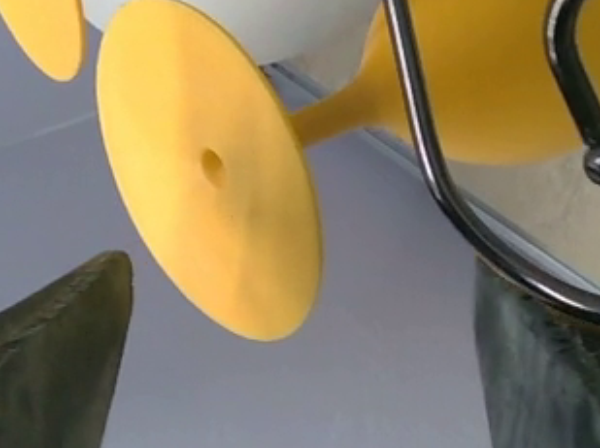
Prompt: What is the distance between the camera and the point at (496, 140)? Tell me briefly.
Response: Maybe 0.205 meters.

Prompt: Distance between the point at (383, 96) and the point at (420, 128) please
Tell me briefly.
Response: roughly 0.058 meters

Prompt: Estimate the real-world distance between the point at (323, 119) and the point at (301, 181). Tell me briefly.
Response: Approximately 0.036 meters.

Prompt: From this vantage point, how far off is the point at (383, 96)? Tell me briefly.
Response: About 0.180 meters from the camera.

